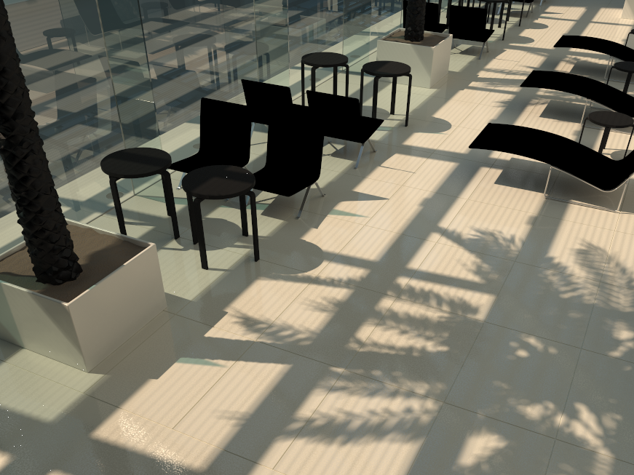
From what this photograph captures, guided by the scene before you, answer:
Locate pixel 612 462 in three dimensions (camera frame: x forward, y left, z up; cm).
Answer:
(408, -201, -151)

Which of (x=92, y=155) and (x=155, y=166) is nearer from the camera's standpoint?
(x=155, y=166)

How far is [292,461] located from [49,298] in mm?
2143

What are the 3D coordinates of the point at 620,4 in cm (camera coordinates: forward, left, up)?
(1747, -786, 595)

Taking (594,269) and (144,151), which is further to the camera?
(144,151)

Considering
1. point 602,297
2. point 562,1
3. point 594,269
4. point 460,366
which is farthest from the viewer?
point 562,1

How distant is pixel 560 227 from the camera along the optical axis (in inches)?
275

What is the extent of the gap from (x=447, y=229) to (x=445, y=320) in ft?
5.47

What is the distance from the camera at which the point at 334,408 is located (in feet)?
14.9

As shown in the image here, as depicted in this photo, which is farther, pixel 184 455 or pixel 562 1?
pixel 562 1

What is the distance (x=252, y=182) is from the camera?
6.10 m

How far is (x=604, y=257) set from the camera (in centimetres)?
643

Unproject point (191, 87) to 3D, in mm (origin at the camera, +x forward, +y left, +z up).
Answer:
(8215, 1527, 1797)

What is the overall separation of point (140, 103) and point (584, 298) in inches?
191

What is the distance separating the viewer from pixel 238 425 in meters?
4.39

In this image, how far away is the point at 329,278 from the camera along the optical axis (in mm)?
6080

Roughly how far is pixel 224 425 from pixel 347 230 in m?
3.05

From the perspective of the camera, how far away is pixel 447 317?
18.1 ft

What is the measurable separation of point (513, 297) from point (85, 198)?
177 inches

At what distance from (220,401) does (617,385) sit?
3057mm

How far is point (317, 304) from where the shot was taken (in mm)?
5702

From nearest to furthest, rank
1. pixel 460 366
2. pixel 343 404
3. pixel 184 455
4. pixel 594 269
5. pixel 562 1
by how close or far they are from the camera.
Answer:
pixel 184 455, pixel 343 404, pixel 460 366, pixel 594 269, pixel 562 1

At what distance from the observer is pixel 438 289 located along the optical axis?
5.92 metres
